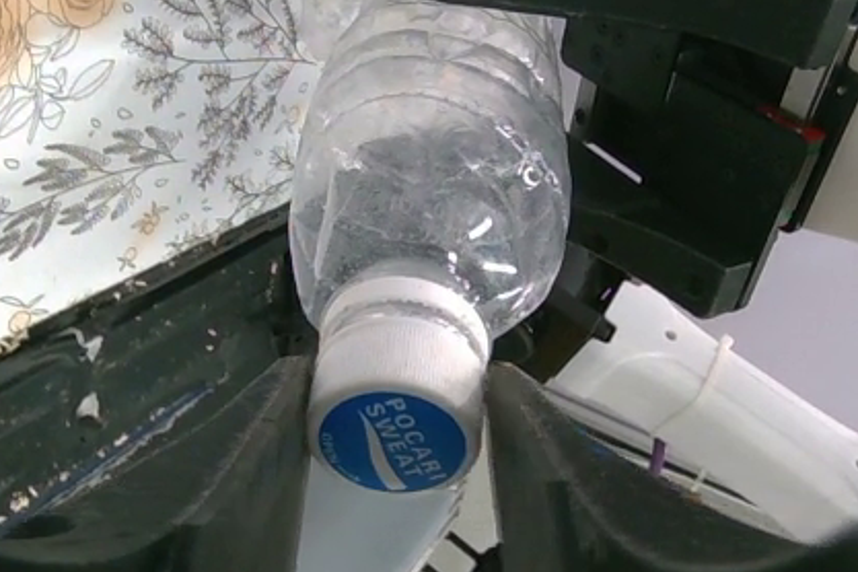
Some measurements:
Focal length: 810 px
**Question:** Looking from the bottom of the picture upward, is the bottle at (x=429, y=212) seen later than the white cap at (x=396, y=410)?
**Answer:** yes

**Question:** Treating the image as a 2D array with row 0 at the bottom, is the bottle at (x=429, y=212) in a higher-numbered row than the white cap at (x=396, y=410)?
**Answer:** yes

